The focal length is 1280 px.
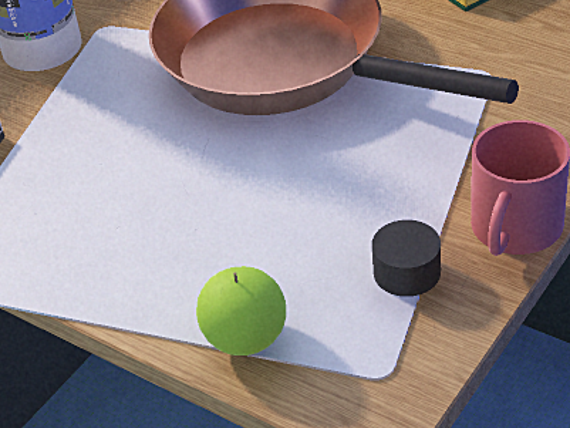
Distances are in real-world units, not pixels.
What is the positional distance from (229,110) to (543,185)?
35.5 cm

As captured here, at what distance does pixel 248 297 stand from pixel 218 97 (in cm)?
30.4

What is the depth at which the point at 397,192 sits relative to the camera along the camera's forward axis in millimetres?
1174

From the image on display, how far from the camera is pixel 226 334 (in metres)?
1.01

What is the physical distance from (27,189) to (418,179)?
37.3cm

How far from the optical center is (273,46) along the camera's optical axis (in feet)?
4.43

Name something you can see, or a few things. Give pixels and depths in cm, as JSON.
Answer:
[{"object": "mug", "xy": [519, 204], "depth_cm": 106.7}]

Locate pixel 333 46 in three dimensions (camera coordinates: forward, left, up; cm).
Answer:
(134.0, -5.0, 17.5)

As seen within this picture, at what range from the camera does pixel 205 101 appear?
50.46 inches

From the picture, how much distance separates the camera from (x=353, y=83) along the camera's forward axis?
1.30 metres

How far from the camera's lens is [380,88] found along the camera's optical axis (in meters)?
1.29

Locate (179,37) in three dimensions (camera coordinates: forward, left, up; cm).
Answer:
(136.1, 11.2, 18.7)

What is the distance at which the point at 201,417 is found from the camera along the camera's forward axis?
6.916 feet

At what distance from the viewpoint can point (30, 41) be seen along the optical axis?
134.3 centimetres
